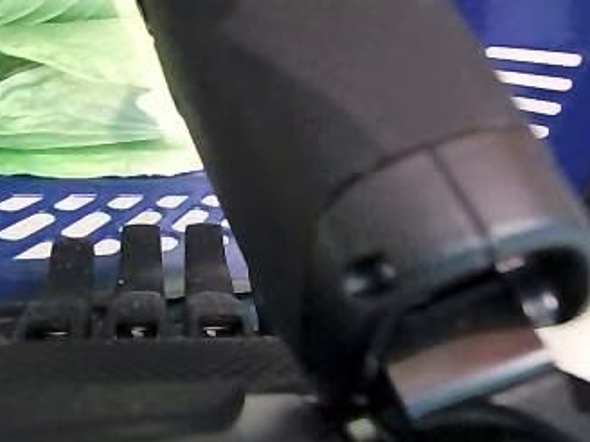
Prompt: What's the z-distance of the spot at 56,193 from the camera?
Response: 243 millimeters.

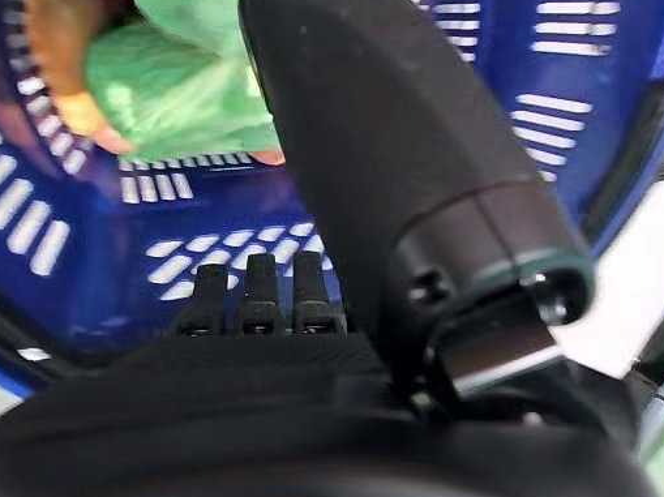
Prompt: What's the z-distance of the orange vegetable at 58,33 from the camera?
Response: 243 millimeters.

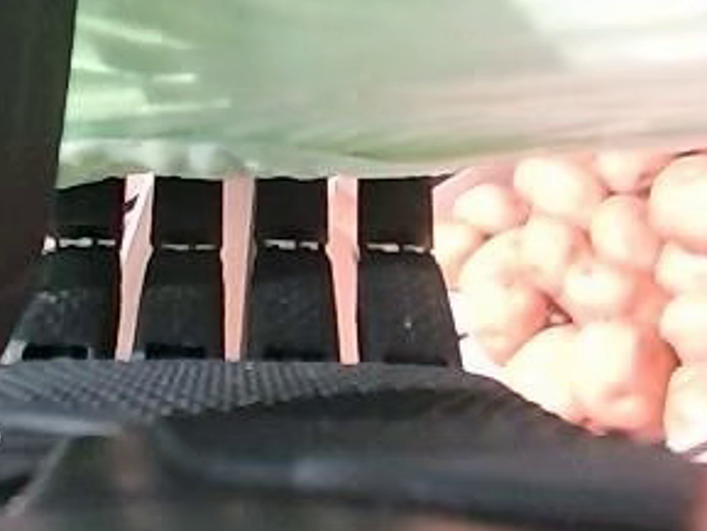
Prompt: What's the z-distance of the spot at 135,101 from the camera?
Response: 108 millimeters.

